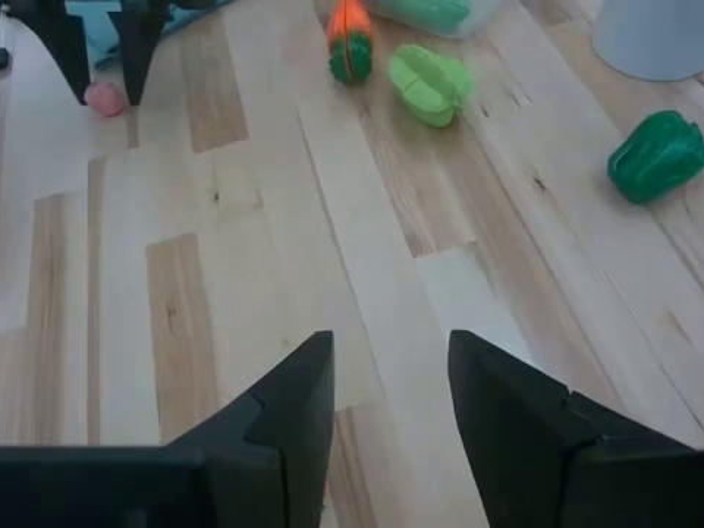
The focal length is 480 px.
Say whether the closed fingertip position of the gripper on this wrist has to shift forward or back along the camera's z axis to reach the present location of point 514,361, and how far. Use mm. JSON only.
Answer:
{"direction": "back", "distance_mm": 22}

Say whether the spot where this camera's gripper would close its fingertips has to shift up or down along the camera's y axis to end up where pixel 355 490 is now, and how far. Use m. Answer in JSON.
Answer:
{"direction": "down", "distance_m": 0.102}

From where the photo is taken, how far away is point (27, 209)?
1.216 ft

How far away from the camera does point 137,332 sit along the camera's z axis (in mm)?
311

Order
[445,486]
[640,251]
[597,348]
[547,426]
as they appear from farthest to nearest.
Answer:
[640,251] > [597,348] > [445,486] > [547,426]

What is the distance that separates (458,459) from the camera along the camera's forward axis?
255mm

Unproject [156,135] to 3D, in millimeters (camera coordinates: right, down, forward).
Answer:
(-163, -107, 395)

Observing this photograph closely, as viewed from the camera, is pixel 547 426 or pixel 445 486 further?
pixel 445 486

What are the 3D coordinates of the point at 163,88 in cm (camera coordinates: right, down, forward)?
(-16.7, -15.6, 42.1)

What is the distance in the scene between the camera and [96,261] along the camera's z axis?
0.340 m

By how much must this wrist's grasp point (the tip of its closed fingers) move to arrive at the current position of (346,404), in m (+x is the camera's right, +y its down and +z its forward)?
(-0.013, 0.062, 0.166)

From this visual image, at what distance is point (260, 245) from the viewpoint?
1.091 feet

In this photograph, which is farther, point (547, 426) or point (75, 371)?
point (75, 371)

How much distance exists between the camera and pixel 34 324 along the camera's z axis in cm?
32.1

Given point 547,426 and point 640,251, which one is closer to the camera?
point 547,426

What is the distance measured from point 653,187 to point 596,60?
0.471 ft

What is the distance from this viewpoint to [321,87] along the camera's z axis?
1.318 ft

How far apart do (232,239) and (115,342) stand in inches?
4.02

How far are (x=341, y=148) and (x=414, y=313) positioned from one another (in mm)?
146

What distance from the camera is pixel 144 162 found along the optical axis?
1.252 ft

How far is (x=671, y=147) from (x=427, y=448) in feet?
0.757

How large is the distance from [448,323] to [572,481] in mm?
236

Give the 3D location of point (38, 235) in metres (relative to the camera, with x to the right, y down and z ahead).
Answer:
(-0.238, -0.022, 0.358)

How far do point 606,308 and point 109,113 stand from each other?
0.414 m

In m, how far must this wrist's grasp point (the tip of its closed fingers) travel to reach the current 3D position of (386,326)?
0.188

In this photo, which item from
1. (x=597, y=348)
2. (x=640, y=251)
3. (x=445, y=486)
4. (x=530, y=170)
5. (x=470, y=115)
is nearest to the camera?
(x=445, y=486)

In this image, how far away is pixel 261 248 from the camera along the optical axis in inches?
13.07
